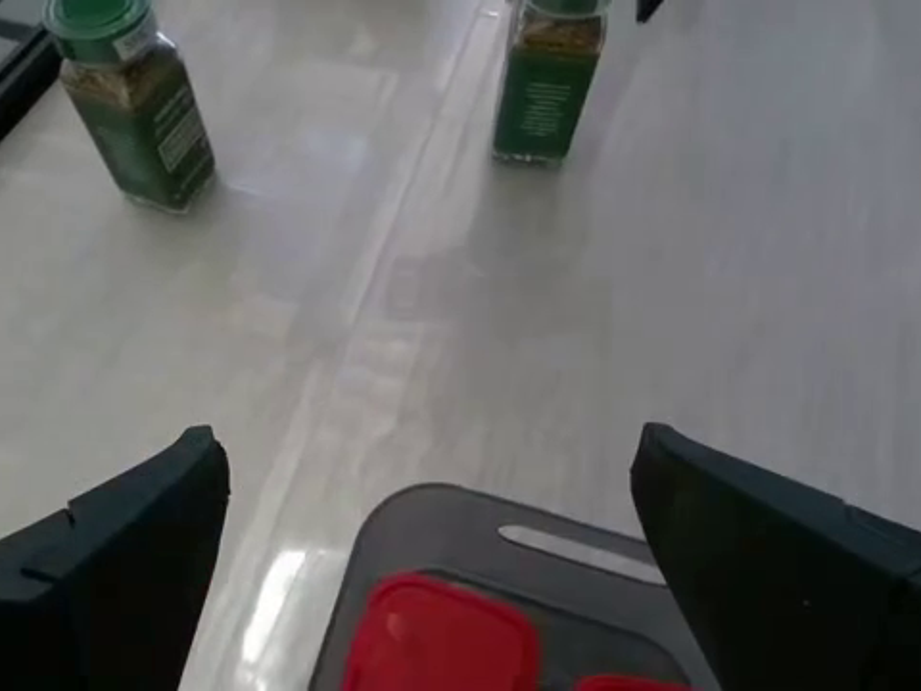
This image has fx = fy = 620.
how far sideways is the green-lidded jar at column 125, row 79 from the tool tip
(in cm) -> For the green-lidded jar at column 125, row 79: 12 cm left.
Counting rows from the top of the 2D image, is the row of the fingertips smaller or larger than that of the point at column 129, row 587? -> The row number is smaller for the fingertips.
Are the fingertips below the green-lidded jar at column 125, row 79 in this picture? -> Yes.
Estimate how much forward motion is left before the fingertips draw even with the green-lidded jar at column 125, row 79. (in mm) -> 205 mm forward.
